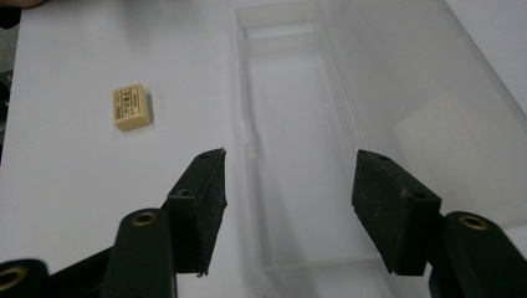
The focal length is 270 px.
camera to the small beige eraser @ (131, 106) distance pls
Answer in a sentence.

The depth of the small beige eraser @ (131, 106) is 199 millimetres.

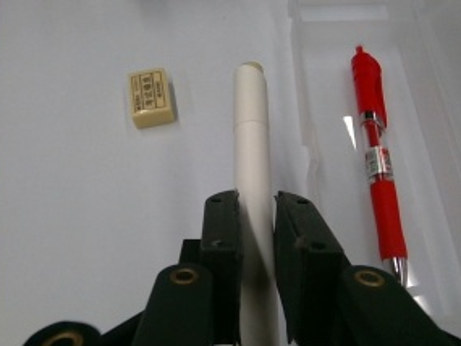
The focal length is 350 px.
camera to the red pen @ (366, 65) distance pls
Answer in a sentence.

The depth of the red pen @ (366, 65) is 205 millimetres.

